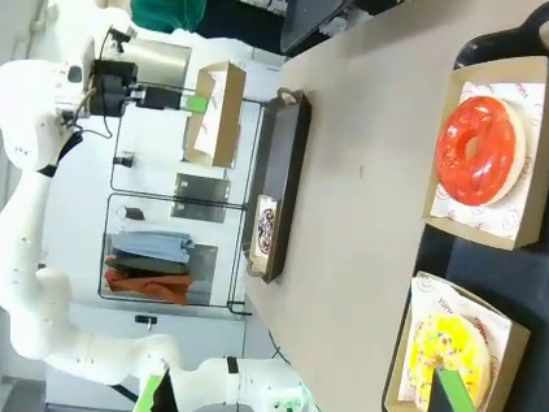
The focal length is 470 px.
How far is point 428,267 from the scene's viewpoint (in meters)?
0.422

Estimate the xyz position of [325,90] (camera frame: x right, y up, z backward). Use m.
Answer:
(0.089, 0.208, -0.826)

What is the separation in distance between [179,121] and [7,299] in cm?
357.6

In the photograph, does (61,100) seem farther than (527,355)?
Yes

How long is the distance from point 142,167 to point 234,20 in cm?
185.5

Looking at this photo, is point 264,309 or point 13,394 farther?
point 13,394

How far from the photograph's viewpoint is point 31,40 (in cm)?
381.9

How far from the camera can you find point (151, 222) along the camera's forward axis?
424.9cm

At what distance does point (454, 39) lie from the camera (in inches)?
18.04

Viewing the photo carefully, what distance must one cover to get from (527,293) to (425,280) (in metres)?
0.097

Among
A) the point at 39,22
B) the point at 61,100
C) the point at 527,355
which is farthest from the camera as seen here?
the point at 39,22

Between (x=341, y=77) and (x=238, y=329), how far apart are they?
405.1cm

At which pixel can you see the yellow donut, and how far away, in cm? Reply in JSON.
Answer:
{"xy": [447, 351], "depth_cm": 34.6}

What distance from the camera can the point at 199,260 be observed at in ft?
14.391

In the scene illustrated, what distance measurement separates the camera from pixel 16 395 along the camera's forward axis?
4.091 meters

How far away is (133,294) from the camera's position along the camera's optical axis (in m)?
4.152

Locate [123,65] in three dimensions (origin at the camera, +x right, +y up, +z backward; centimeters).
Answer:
(-22.6, 21.3, -66.6)

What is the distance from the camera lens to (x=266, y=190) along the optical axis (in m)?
1.094
